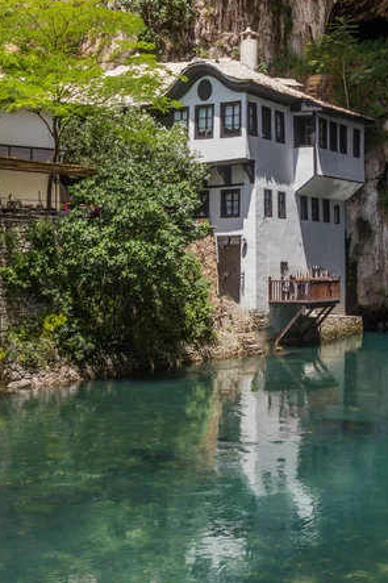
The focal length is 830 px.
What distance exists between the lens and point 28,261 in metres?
25.7

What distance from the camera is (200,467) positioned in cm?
1640

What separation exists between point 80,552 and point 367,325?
3528 centimetres

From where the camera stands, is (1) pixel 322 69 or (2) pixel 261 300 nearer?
(2) pixel 261 300

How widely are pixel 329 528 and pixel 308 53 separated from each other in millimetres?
37572

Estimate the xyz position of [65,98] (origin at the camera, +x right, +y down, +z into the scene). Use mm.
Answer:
(-4487, -6731, 29483)

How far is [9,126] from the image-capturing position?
3326 cm

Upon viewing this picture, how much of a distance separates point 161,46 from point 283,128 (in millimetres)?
10930

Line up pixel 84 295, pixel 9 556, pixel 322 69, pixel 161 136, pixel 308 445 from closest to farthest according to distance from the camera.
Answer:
pixel 9 556, pixel 308 445, pixel 84 295, pixel 161 136, pixel 322 69

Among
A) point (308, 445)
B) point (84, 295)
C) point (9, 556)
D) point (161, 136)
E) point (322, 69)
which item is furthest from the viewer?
point (322, 69)

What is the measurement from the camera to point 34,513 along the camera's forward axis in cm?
1345

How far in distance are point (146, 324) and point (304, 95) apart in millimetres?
16359

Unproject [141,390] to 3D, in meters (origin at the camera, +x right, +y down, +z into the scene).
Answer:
(-1.57, 2.95, 24.85)

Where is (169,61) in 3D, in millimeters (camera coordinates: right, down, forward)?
(-1362, -12620, 46337)

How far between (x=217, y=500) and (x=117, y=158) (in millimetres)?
19193

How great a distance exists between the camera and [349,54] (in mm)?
45354

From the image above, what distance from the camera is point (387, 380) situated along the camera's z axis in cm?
2738

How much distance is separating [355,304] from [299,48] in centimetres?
1467

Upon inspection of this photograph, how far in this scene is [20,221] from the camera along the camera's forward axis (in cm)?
2589

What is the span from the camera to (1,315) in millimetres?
25034

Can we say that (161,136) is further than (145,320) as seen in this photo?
Yes

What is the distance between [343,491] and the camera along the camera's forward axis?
14.7m
